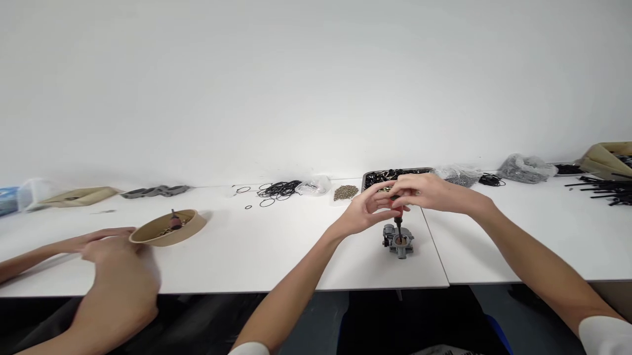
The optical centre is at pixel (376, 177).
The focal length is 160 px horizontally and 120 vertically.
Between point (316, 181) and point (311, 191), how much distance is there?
0.223 feet

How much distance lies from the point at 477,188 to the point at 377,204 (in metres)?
0.491

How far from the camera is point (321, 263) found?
0.255 metres

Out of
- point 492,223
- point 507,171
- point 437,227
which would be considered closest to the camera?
point 492,223

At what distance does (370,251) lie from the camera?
0.397m

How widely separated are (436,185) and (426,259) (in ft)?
0.967

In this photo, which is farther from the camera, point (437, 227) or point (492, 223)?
point (437, 227)

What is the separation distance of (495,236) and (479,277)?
0.625 ft

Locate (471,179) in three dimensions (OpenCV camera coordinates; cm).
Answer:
(34.8, 0.9, 57.7)

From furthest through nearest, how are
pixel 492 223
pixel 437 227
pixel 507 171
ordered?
1. pixel 507 171
2. pixel 437 227
3. pixel 492 223

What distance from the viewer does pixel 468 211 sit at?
0.691ft

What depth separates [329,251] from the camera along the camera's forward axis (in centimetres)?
25.7

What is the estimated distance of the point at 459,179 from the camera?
57.6 cm

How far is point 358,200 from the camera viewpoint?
0.852ft

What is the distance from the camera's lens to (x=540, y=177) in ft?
1.838

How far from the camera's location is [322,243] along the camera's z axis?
255 millimetres

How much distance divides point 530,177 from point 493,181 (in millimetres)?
117

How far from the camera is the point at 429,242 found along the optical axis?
41.1cm

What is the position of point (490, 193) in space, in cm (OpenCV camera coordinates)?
(41.6, 7.8, 57.6)

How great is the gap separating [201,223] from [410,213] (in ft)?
2.372

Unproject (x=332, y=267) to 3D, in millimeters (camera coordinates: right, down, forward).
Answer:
(-105, 283, 373)

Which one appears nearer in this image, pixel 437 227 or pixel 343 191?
pixel 437 227
